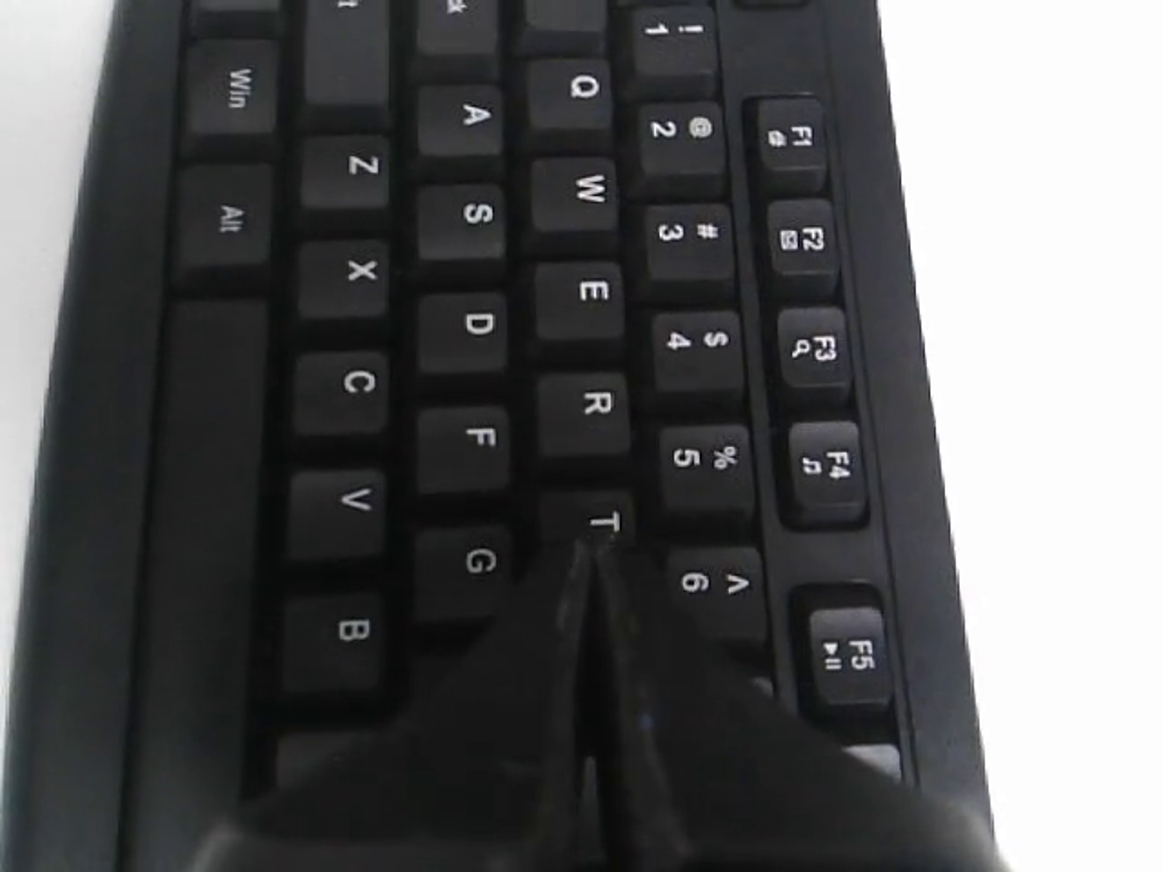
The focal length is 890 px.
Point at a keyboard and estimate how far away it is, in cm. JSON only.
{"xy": [449, 289], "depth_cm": 15.2}
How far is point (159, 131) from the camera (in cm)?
15.9
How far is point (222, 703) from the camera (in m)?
0.133
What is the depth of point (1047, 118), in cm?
18.5
